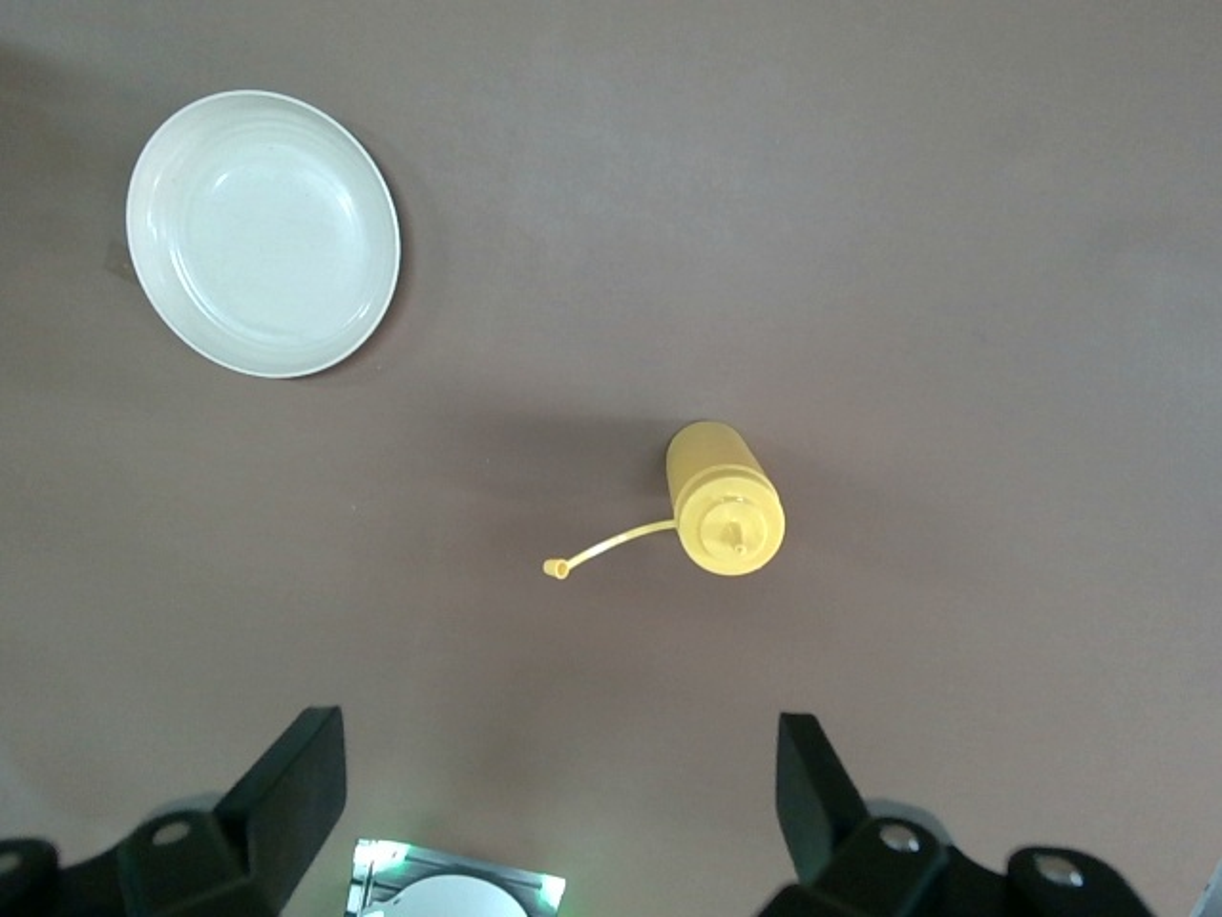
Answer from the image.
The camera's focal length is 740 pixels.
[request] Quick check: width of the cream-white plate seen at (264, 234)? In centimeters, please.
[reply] 20.2 centimetres
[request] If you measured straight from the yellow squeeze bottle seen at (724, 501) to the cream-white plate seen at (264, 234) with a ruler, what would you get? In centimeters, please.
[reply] 39.8 centimetres
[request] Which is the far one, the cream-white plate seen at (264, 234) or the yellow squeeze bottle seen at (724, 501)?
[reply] the cream-white plate
